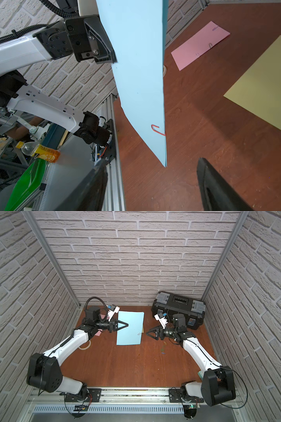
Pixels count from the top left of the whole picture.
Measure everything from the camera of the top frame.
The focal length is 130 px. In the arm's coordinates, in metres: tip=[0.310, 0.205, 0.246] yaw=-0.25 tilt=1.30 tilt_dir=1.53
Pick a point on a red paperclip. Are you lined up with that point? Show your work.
Red paperclip: at (158, 130)
Where the gripper would land, going straight down: (233, 205)
Offset right in the image ~ -0.014 m
Offset up in the image ~ 0.043 m
Image right, in the arm's axes = (cos(yaw), sin(yaw)) = (cos(-0.25), sin(-0.25)) = (0.969, -0.247)
Image up, in the arm's axes = (-sin(yaw), cos(yaw)) = (0.247, 0.969)
Move = offset right * image right + offset up * image up = -0.014 * (0.969, -0.247) + 0.043 * (0.247, 0.969) = (-0.003, 0.045) m
New position = tip + move = (0.310, 0.205) + (-0.003, 0.045) = (0.307, 0.250) m
Length of the move = sqrt((-0.003)**2 + 0.045**2) = 0.045 m
Lined up (within 0.02 m)? 0.045 >= 0.02, so no
